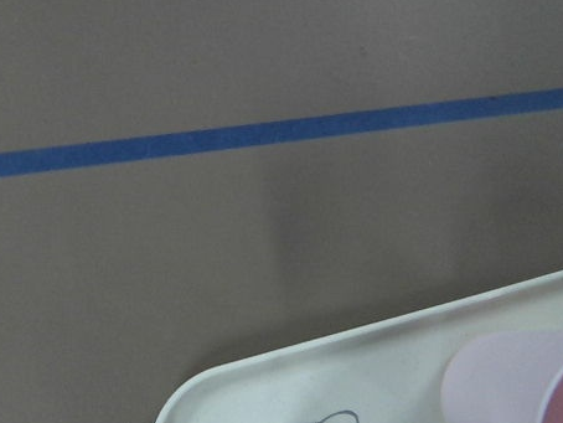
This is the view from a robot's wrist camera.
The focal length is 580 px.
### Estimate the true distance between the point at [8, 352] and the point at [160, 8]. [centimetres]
The distance of the point at [8, 352] from the point at [160, 8] is about 15.8 cm.

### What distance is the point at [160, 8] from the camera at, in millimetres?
In camera coordinates, the point at [160, 8] has a depth of 253 mm.

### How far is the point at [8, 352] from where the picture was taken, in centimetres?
The camera sees the point at [8, 352] at a depth of 22.5 cm.

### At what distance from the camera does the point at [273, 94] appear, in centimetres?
The point at [273, 94] has a depth from the camera of 25.9 cm.

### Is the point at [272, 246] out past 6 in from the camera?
yep

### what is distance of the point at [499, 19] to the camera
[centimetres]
In camera coordinates, the point at [499, 19] has a depth of 28.5 cm.

